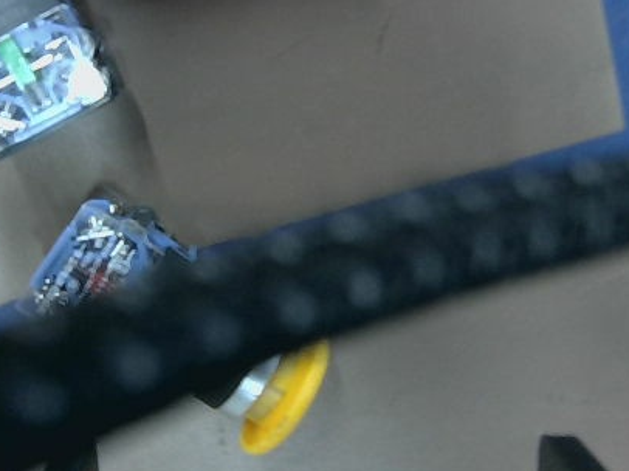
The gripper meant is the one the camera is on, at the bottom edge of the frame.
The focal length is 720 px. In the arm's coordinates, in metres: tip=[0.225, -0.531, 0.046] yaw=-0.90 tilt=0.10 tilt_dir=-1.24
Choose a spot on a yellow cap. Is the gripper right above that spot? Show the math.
Yellow cap: pixel (281, 408)
Going straight down, the gripper lands at: (297, 410)
Error right in the image ≈ -0.004 m
Error up in the image ≈ 0.000 m
Image right, in the arm's axes = (cos(yaw), sin(yaw)) = (cos(-0.90), sin(-0.90)) = (0.622, -0.783)
Image up, in the arm's axes = (-sin(yaw), cos(yaw)) = (0.783, 0.622)
Move = error right · image right + error up · image up = -0.004 · (0.622, -0.783) + 0.000 · (0.783, 0.622) = (-0.002, 0.003) m
Goal = tip + move = (0.225, -0.531) + (-0.002, 0.003) = (0.223, -0.528) m
Length of the move = √((-0.002)² + 0.003²) = 0.004 m
Lined up (within 0.02 m)? 0.004 < 0.02, so yes
